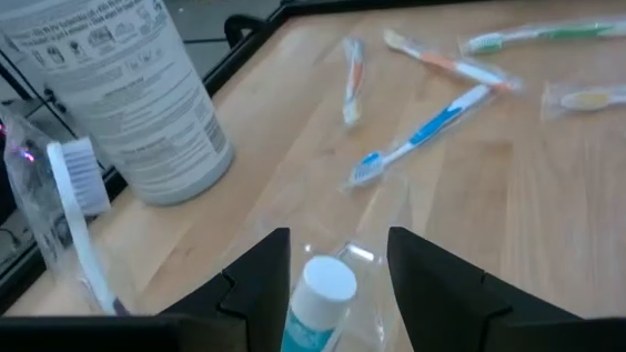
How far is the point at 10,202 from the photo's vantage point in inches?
78.30

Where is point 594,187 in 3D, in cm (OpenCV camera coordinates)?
(19.0, 0.8, 24.5)

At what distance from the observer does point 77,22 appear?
221 millimetres

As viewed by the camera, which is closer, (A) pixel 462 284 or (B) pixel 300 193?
(A) pixel 462 284

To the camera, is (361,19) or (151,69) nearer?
(151,69)

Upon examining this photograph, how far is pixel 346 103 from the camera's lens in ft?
1.234

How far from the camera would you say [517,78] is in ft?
1.138

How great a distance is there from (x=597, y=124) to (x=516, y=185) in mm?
92

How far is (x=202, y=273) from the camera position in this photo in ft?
0.889

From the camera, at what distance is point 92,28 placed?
0.742 feet

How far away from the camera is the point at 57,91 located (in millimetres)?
255

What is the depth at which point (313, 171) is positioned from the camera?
32.4 centimetres

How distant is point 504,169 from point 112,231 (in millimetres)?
342

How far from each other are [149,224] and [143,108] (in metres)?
0.114

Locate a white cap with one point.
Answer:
[326, 282]

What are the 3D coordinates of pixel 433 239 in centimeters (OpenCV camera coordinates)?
(8.2, 4.3, 24.6)

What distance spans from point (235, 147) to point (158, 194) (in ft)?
0.311

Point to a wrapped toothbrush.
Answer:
(77, 205)

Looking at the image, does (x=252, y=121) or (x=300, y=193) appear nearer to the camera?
(x=300, y=193)
